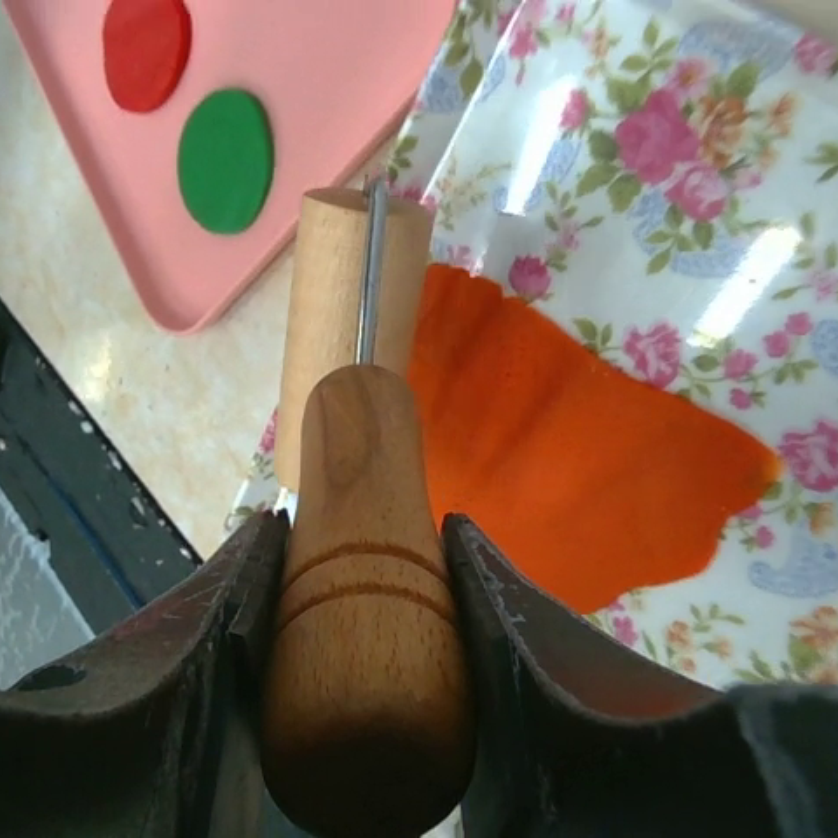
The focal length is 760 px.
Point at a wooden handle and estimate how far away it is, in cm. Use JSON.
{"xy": [367, 699], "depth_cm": 9.2}
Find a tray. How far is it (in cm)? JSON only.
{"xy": [332, 60], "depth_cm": 29.6}
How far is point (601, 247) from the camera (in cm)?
24.0
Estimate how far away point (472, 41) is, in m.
0.253
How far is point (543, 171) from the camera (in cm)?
24.8
